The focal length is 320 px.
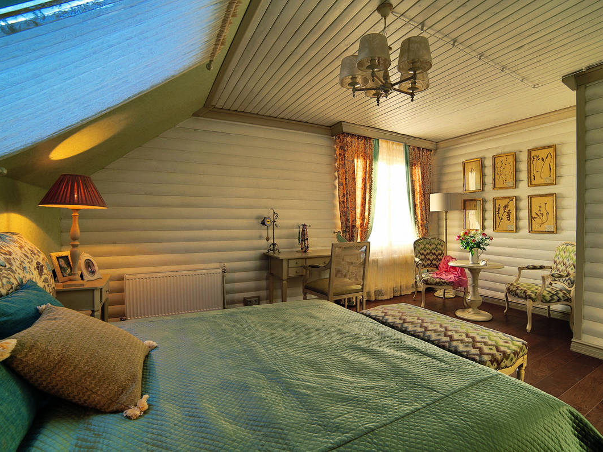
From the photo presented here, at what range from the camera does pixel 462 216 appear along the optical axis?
523 centimetres

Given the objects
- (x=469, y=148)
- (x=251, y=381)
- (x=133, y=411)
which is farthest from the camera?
(x=469, y=148)

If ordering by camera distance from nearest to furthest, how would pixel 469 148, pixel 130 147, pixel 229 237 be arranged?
1. pixel 130 147
2. pixel 229 237
3. pixel 469 148

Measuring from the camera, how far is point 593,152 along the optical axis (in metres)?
2.90

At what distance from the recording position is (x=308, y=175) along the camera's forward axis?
4.51m

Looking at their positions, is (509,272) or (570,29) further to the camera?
(509,272)

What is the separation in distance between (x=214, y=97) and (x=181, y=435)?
3.32 metres

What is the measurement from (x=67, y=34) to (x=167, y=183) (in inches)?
108

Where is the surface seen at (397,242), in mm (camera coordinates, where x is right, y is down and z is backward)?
(1599, 273, -5222)

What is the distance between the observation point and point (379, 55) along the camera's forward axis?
1924mm

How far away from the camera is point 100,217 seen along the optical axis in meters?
3.38

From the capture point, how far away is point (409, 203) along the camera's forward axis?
5350 millimetres

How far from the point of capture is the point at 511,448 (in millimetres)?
950

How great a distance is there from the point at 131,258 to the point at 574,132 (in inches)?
215

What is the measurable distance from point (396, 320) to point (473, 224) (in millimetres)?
3725

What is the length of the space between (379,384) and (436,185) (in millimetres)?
5141

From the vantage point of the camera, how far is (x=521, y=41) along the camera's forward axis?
2.43 meters

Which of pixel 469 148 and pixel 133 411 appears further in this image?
pixel 469 148

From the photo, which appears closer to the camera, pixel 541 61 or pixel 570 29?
pixel 570 29

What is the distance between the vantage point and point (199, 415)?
101 centimetres

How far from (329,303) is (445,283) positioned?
2602 millimetres

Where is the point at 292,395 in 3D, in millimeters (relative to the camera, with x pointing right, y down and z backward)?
(-30, 600, -1122)

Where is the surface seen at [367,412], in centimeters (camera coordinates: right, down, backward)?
(21, 60, -101)
